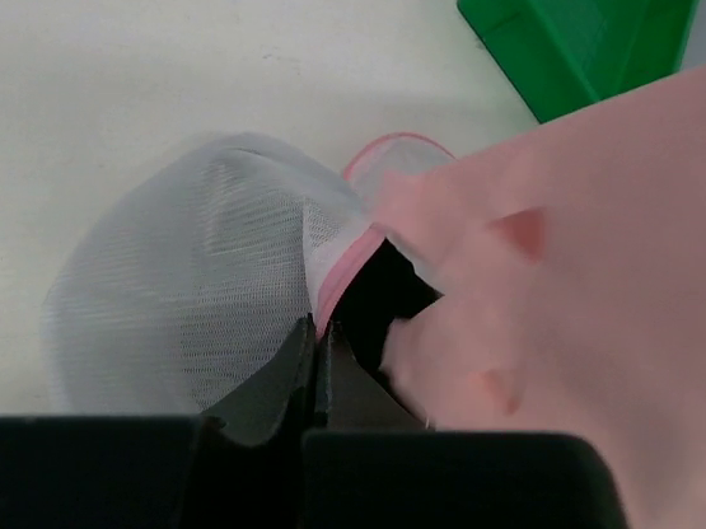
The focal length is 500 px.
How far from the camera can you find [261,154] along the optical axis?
0.289 meters

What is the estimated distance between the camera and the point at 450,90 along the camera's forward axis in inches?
16.17

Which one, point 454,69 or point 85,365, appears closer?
point 85,365

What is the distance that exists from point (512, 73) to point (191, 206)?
328 millimetres

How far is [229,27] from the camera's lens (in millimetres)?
297

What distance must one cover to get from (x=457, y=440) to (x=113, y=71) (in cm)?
28.1

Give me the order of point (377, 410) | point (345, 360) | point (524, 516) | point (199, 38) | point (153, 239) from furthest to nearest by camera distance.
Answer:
point (199, 38) → point (153, 239) → point (345, 360) → point (377, 410) → point (524, 516)

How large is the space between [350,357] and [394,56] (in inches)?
12.70

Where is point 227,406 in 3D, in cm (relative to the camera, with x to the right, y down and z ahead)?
(-2.1, 2.4, 8.2)

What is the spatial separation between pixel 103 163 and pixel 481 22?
331 millimetres

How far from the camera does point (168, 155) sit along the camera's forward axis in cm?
26.6

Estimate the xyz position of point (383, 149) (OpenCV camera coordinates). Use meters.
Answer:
(0.022, -0.082, 0.356)

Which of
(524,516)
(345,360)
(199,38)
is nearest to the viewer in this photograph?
(524,516)

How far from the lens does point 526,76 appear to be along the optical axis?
443 mm

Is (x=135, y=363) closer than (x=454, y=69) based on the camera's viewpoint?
Yes

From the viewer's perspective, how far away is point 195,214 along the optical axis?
0.254 m

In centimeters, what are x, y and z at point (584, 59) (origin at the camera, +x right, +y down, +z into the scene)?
(25.5, -22.6, 55.2)

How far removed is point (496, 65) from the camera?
1.479 feet

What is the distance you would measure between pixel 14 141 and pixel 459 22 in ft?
1.160

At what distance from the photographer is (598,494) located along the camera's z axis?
31mm

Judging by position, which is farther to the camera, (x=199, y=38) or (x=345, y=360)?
(x=199, y=38)

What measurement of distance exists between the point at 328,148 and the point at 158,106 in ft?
0.361

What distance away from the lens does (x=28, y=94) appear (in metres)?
0.230
